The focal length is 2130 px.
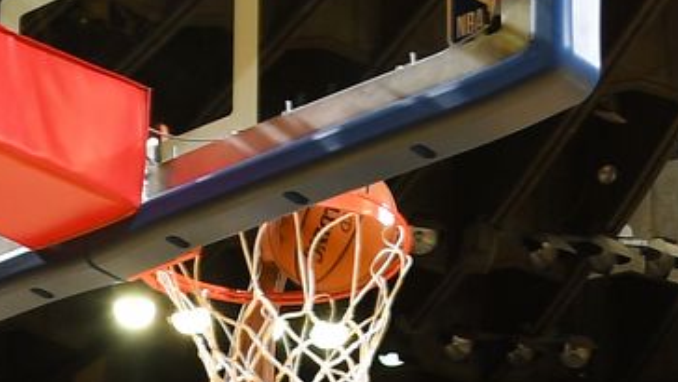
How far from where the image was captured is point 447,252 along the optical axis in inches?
581

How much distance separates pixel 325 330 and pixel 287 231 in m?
0.32

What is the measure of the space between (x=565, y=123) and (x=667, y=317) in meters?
3.08

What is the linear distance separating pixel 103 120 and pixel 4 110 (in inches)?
10.2

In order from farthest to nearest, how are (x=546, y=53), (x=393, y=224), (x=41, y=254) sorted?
(x=393, y=224) → (x=41, y=254) → (x=546, y=53)

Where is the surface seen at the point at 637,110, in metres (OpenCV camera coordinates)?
(1.96, -0.52, 14.00)

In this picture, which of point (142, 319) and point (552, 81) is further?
point (142, 319)

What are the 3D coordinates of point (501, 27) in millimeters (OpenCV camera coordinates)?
(306, -308, 4008)

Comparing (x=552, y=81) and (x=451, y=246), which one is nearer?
(x=552, y=81)

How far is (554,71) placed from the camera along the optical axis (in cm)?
389

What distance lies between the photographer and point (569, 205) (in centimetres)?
1497

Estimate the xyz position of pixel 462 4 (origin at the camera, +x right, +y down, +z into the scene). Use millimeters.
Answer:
(242, -364, 4178)

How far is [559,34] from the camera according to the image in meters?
3.91

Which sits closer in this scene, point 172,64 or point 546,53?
point 546,53

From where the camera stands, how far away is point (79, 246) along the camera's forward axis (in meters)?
4.70

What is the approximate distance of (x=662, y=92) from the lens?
1350cm

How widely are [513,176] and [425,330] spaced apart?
6.55ft

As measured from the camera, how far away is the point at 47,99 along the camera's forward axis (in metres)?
4.59

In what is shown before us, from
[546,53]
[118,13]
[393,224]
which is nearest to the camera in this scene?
[546,53]

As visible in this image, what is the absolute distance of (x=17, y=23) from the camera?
5152mm

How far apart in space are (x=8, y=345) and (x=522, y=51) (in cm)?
1222

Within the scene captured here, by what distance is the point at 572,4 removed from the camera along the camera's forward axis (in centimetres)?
394

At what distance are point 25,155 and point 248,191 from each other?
483 millimetres
